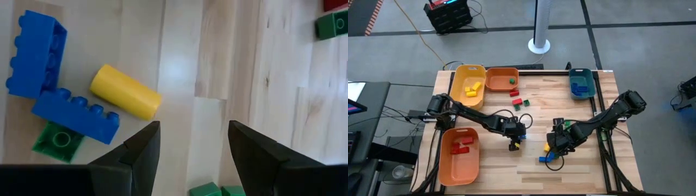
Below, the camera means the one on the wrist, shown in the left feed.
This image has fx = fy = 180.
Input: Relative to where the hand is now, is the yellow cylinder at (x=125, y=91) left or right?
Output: Left
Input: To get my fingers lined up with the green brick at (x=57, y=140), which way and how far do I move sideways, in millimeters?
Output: Left 113 mm
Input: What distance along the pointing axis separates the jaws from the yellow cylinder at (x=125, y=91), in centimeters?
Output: 5.4 cm
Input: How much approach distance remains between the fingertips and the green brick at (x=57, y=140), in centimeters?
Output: 3.0 cm
